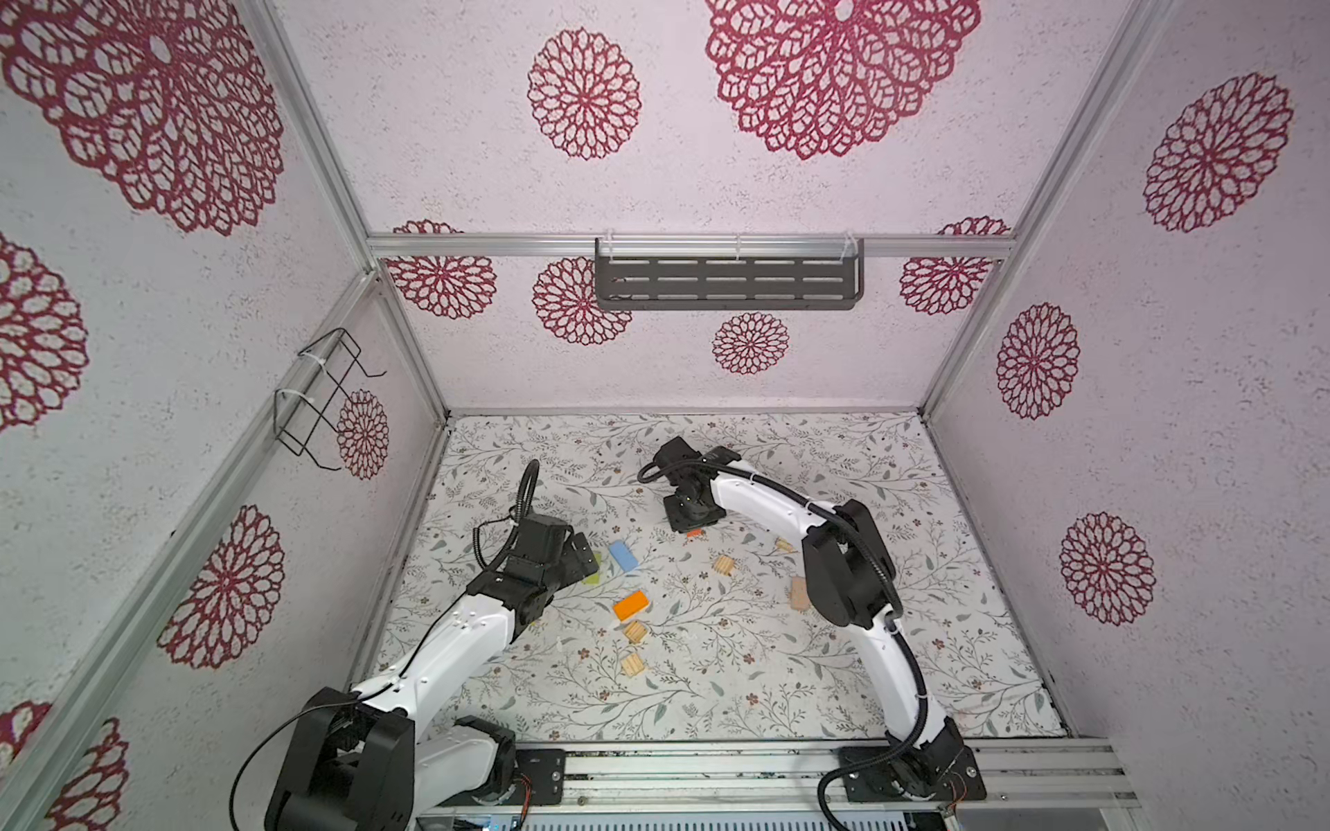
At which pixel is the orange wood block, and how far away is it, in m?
(625, 608), 0.926 m
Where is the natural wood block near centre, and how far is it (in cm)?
(635, 631), 88.4 cm
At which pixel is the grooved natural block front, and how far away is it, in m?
(632, 664), 0.851 m
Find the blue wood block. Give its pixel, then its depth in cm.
(625, 557), 98.3 cm
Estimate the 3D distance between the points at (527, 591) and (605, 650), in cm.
31.2
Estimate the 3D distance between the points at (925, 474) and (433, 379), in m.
1.130
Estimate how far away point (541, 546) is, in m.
0.667
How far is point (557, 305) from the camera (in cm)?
106.7
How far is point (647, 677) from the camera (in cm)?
85.1
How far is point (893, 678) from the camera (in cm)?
62.7
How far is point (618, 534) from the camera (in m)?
1.024
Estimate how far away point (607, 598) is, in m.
0.940
